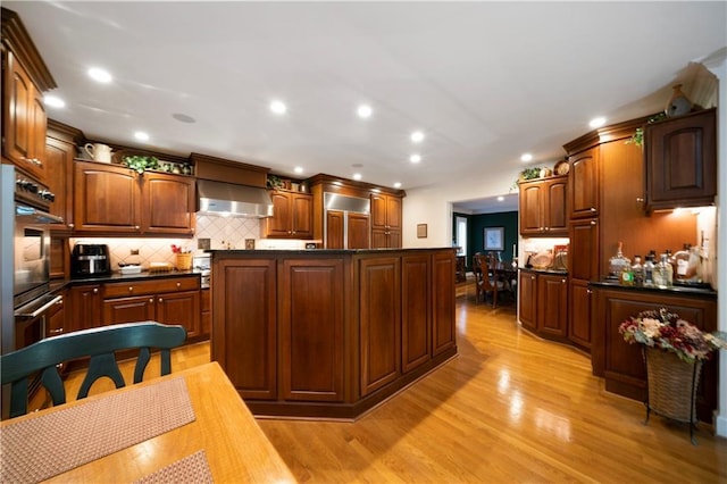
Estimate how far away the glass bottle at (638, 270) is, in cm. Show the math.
Endpoints: (637, 255), (639, 286)
Physical size ≈ 28.9 cm
Size in pixels = √((639 − 637)² + (286 − 255)²) = 31 px
Focal length ≈ 270 px
Distance = focal length × physical size ÷ size in pixels = 270 × 28.9 ÷ 31 = 251.7 cm
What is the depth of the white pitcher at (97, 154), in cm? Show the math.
Endpoints: (82, 149), (112, 154)
Physical size ≈ 35.9 cm
Size in pixels = √((112 − 82)² + (154 − 149)²) = 30 px
Distance = focal length × physical size ÷ size in pixels = 270 × 35.9 ÷ 30 = 323.1 cm
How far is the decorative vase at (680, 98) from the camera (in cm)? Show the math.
Endpoints: (679, 83), (679, 116)
Physical size ≈ 25.8 cm
Size in pixels = 116 − 83 = 33 px
Distance = focal length × physical size ÷ size in pixels = 270 × 25.8 ÷ 33 = 211.1 cm
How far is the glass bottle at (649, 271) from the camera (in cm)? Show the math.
Endpoints: (649, 253), (649, 286)
Physical size ≈ 28.8 cm
Size in pixels = 286 − 253 = 33 px
Distance = focal length × physical size ÷ size in pixels = 270 × 28.8 ÷ 33 = 235.6 cm
